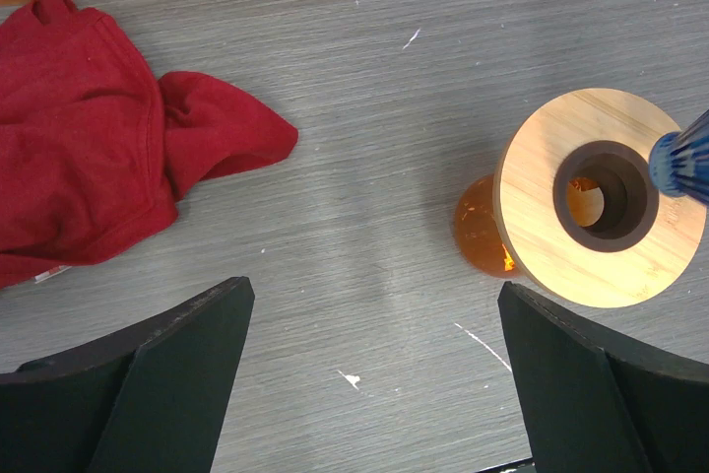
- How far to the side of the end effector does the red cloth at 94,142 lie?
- From here, 194 mm to the left.
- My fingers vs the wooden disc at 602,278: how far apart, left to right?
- 120 mm to the right, roughly.
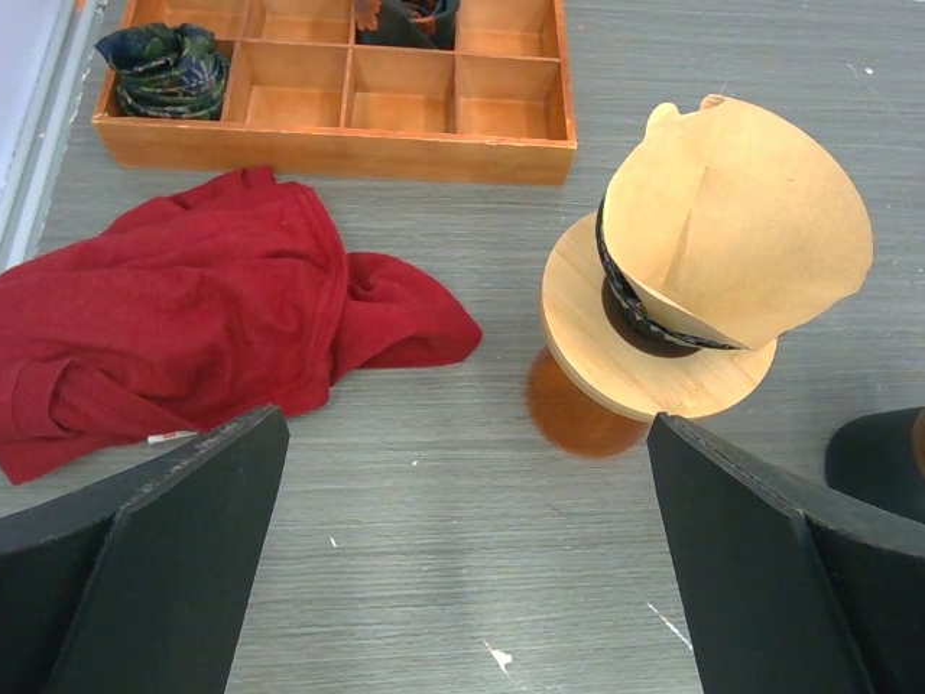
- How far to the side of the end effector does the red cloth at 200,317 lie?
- From here, 164 mm to the left.
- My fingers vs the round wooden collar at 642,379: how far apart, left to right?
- 81 mm to the right, roughly.
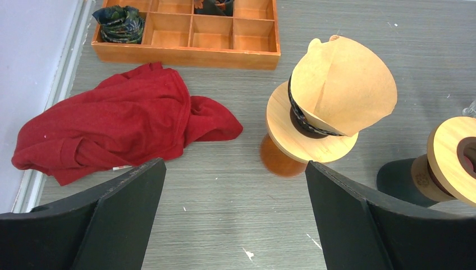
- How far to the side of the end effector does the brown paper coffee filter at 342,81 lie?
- From here, 122 mm to the right.
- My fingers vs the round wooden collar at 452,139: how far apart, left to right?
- 277 mm to the right, roughly.
